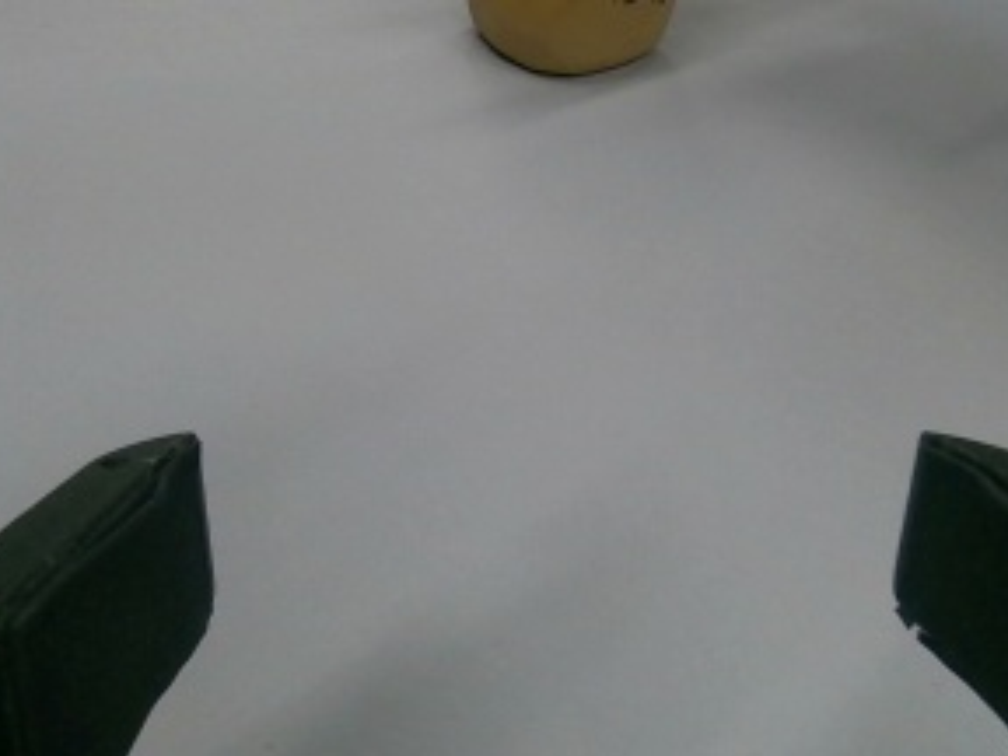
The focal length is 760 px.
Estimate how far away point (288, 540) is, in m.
0.152
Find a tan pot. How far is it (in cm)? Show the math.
Location: (565, 36)
Edges: (484, 36), (659, 36)
Span in pixels = 659 - 484 = 175 px
Actual span ≈ 7.0 cm
Depth = focal length × actual span / span in pixels = 760 × 7.0 / 175 = 30.4 cm
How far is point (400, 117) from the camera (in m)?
0.265
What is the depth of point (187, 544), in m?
0.085
